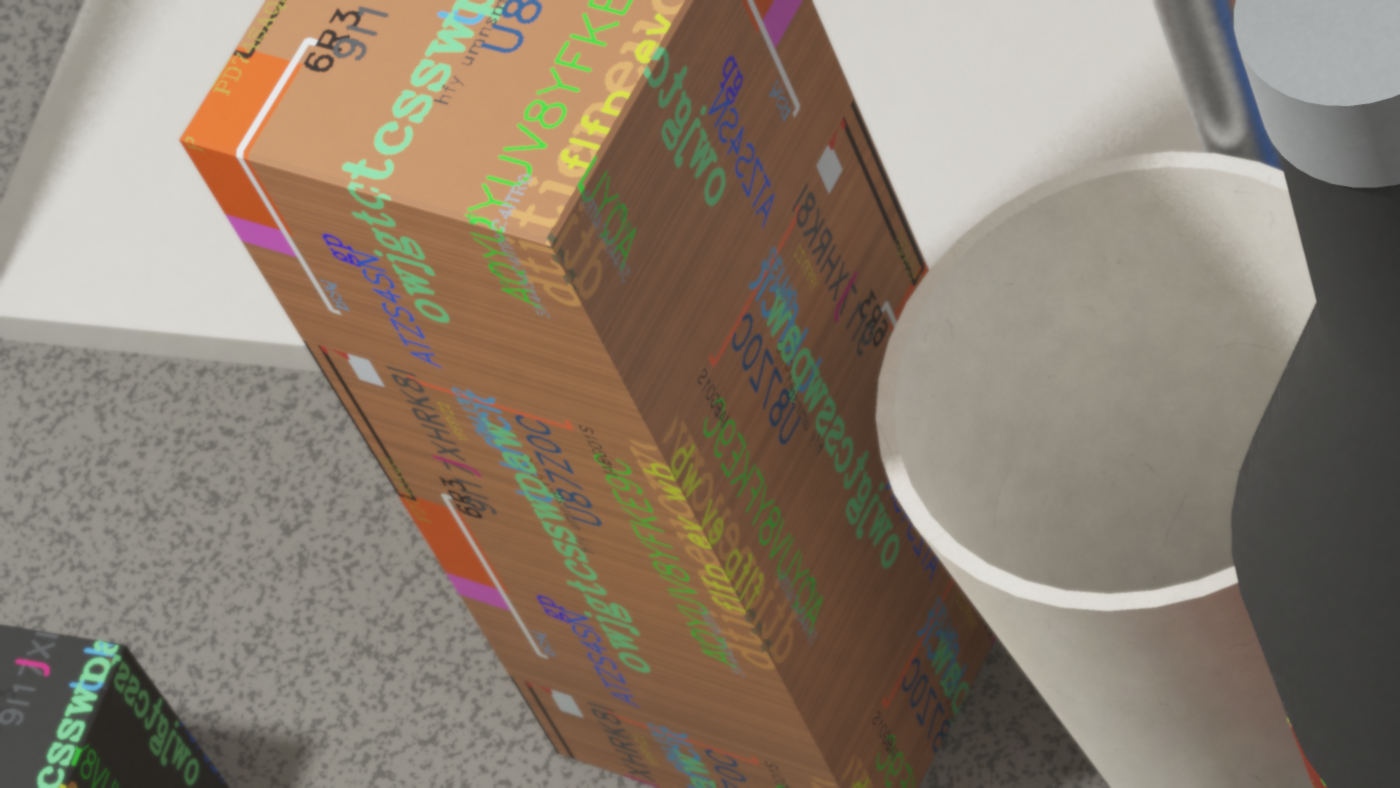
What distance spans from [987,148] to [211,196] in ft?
0.527

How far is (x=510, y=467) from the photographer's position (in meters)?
0.850

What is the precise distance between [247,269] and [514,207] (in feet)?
0.864

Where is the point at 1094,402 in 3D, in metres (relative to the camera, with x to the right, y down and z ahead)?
(0.068, 0.001, 0.892)

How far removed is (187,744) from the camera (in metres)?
0.952

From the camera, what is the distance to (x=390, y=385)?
845 millimetres

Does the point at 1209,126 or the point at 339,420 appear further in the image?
the point at 339,420

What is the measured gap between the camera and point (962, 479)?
868mm

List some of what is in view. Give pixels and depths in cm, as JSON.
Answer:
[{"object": "cup", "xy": [1110, 449], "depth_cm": 90.1}]

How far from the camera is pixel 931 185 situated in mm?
994

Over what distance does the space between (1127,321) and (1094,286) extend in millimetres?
11

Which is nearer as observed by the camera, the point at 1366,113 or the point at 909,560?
the point at 1366,113

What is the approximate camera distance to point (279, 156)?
0.793 meters

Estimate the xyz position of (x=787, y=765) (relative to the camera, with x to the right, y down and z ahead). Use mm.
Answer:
(15, 65, 907)

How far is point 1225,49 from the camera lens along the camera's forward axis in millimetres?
830

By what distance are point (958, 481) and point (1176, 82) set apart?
15.4 cm

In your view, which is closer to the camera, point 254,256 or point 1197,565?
point 254,256

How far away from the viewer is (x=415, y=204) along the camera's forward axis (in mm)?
781
